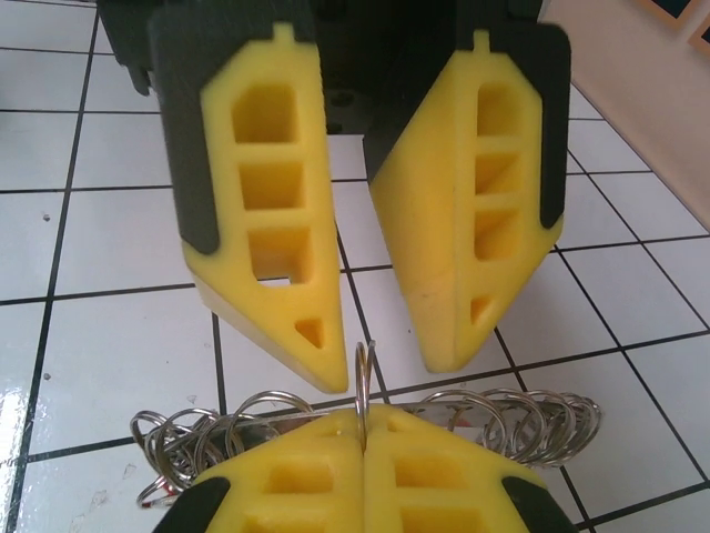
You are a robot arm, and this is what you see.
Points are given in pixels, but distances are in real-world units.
The spot at (577, 39) lies at a distance from the spot at (702, 335) of about 49 centimetres.
Subtracting the depth of the spot at (446, 18) from that of the spot at (118, 93) gives 33 centimetres.
From where the picture was taken, the spot at (577, 39) is about 64 centimetres away.
Of the spot at (313, 404) and the spot at (215, 502), the more distant from the viewpoint is the spot at (313, 404).
The z-distance from the camera to the spot at (702, 335) is 37 centimetres.
Looking through the camera, the spot at (333, 473) is about 7 centimetres away.
